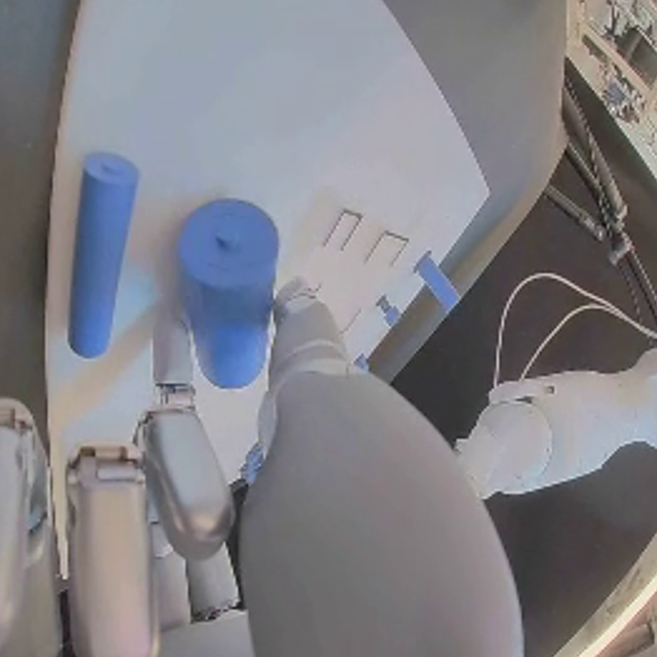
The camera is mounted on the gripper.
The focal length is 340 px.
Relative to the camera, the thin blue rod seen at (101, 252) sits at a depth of 7 cm.
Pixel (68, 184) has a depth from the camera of 7 cm.
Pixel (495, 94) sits 23 cm from the camera.
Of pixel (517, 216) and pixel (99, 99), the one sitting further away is pixel (517, 216).
